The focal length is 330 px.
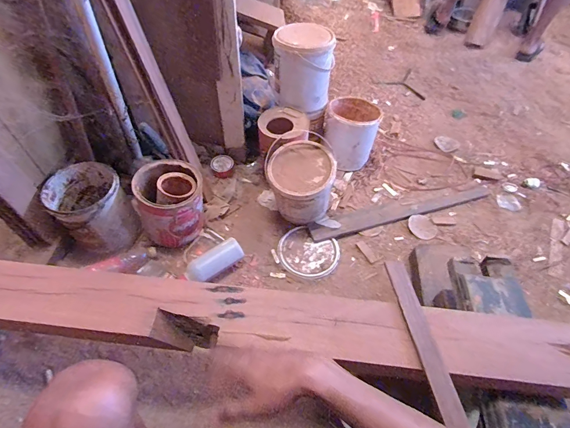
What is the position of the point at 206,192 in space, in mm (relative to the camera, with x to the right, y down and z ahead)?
(-262, -70, 1096)

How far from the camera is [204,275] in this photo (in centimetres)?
86.4

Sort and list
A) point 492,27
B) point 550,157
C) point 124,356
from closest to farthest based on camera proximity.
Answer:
point 124,356
point 550,157
point 492,27

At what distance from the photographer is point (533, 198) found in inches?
43.46

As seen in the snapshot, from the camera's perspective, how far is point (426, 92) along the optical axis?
150.1 cm

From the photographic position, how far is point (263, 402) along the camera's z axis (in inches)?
13.75

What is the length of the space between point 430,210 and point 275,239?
0.51 metres

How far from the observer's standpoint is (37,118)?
0.77 meters

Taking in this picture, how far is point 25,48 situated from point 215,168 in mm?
555

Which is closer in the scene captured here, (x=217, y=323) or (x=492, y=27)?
(x=217, y=323)

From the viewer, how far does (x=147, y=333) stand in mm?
544

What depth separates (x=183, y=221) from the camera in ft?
2.95

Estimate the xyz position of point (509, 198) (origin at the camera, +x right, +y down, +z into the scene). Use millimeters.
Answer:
(756, -52, 1108)

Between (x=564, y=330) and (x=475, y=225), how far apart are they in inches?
21.57

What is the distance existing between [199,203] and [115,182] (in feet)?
0.71

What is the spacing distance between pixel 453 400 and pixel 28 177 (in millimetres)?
1012

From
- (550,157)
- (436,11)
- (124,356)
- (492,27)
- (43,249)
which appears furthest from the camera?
(436,11)

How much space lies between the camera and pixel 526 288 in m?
0.91

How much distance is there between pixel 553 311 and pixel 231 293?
85.4 centimetres

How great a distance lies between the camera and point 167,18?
815 mm

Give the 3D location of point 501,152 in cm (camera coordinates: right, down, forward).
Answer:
(84.0, -24.0, 127.5)

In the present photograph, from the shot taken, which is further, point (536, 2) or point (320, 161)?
point (536, 2)

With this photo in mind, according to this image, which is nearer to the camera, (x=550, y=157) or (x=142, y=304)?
(x=142, y=304)
